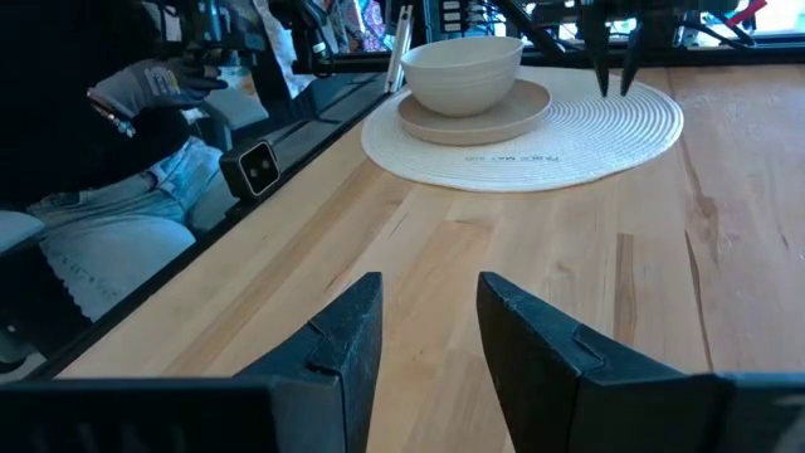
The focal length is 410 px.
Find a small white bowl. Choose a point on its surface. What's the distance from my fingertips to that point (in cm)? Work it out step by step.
Where the fingertips would meet: at (440, 295), depth ≈ 10.9 cm
Small white bowl: at (459, 69), depth ≈ 43.1 cm
Forward = object depth - fingertip depth = 43.1 - 10.9 = 32.2 cm
Right of the fingertips ≈ 5.2 cm
Down from the fingertips ≈ -18.3 cm
Distance = √(forward² + right² + down²) = √(32.2² + 5.2² + (-18.3)²) = 37.4 cm
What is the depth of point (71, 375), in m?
0.256
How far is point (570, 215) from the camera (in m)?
0.322
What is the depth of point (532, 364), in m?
0.073
